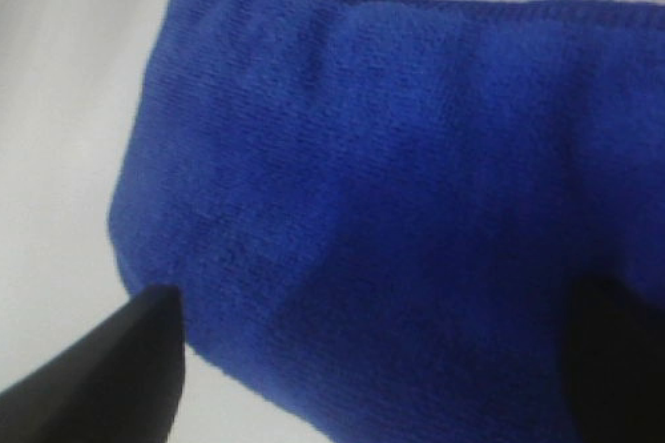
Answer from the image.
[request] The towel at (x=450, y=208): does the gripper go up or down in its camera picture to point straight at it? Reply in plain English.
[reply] In the wrist camera image, pointing straight at the towel at (x=450, y=208) requires the gripper to move up.
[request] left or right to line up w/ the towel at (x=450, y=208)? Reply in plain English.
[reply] Measured against the claw, the towel at (x=450, y=208) lies right.
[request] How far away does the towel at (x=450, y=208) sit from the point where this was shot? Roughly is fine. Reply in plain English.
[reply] The estimated depth of the towel at (x=450, y=208) from the camera is 13cm.
